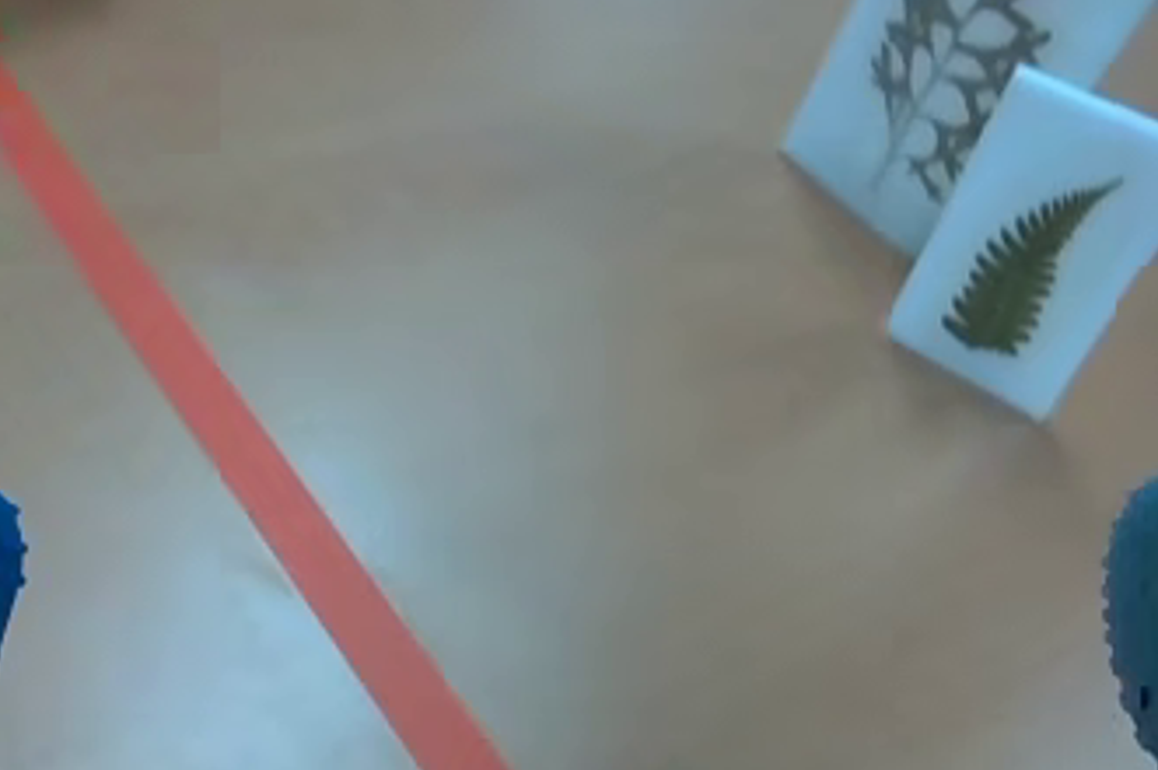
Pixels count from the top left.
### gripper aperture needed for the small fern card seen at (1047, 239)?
about 6.2 centimetres

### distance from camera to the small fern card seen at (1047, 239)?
about 44.2 centimetres

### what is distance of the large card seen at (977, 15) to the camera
about 46.6 centimetres

